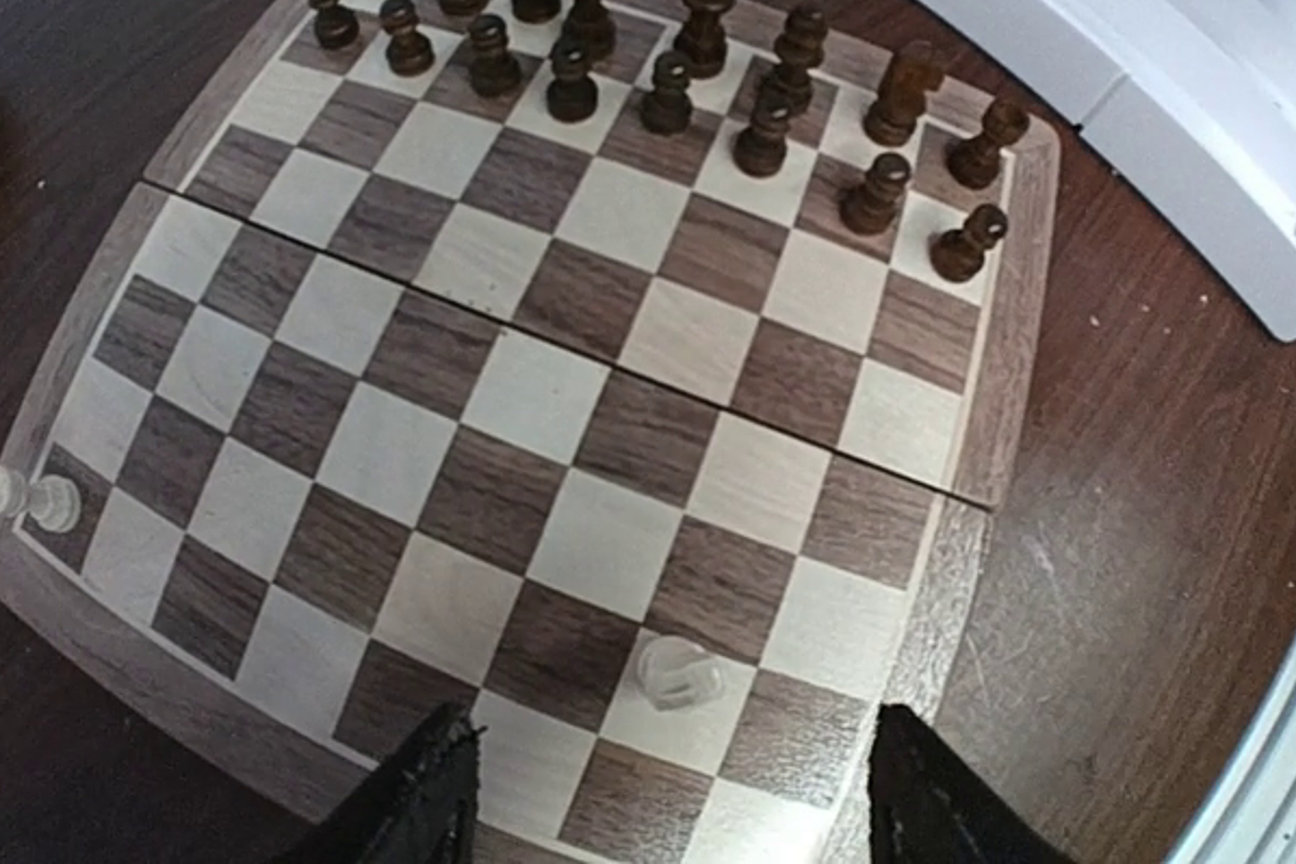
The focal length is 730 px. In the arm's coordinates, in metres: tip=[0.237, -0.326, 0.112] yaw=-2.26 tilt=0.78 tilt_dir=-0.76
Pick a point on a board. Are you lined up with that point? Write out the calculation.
Board: pixel (443, 393)
Where the gripper would land if it went straight down: (655, 694)
Offset right in the image ≈ -0.055 m
Offset up in the image ≈ 0.074 m
Image right, in the arm's axes = (cos(yaw), sin(yaw)) = (cos(-2.26), sin(-2.26)) = (-0.636, -0.772)
Image up, in the arm's axes = (-sin(yaw), cos(yaw)) = (0.772, -0.636)
Move = offset right × image right + offset up × image up = -0.055 × (-0.636, -0.772) + 0.074 × (0.772, -0.636) = (0.092, -0.005) m
New position = tip + move = (0.237, -0.326) + (0.092, -0.005) = (0.329, -0.331) m
Length of the move = √(0.092² + (-0.005)²) = 0.092 m
Lined up (within 0.02 m)? 0.092 ≥ 0.02, so no
